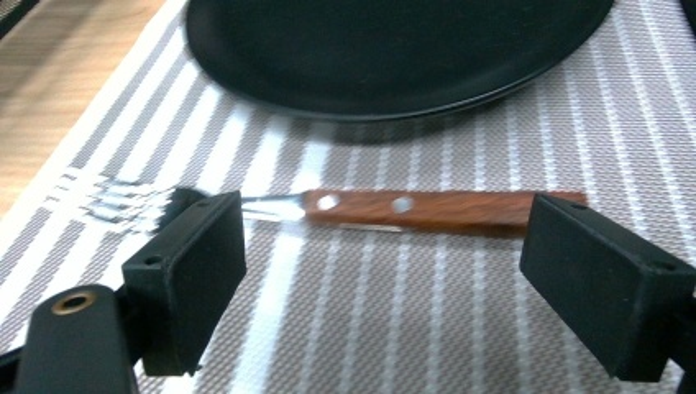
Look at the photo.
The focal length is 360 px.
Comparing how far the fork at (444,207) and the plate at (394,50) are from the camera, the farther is the plate.
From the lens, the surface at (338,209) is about 13 cm away.
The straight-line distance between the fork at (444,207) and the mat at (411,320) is 4 cm.
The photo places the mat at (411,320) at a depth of 11 cm.
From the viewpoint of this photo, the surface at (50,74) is 23 cm away.
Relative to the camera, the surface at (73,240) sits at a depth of 16 cm.
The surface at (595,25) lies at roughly 14 cm from the camera.
